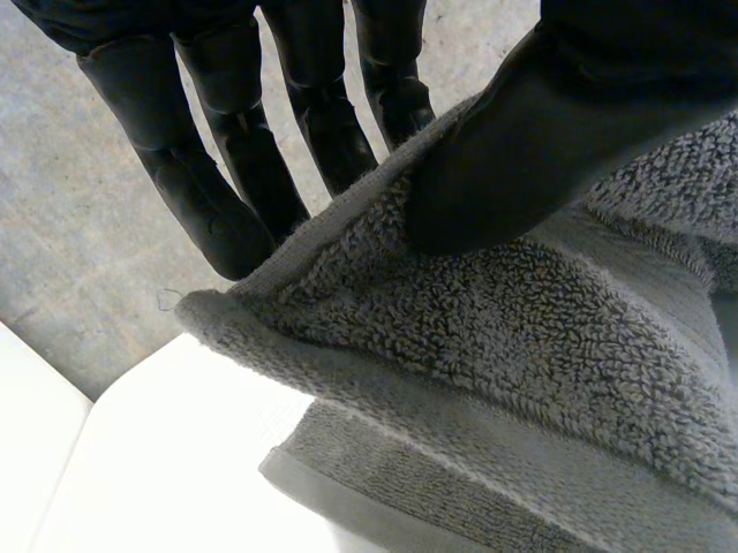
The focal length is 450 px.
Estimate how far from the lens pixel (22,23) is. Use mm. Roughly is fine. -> 493
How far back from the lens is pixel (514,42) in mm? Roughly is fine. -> 688
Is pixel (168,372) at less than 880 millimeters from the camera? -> yep
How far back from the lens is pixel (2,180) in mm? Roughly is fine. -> 526
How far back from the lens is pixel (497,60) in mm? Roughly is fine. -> 686
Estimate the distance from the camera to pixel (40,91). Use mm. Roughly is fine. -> 514
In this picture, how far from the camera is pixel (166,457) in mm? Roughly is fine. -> 407
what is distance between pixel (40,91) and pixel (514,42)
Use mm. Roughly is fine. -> 641
